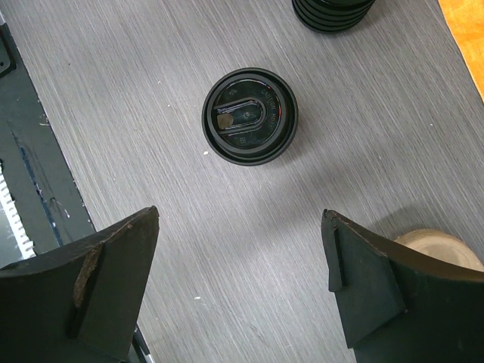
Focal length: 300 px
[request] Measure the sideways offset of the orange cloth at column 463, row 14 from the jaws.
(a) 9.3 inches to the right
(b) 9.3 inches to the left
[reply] a
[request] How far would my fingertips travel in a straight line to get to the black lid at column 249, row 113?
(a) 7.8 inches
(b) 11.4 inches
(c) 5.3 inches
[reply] c
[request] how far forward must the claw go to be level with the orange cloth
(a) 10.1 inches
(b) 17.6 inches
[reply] a
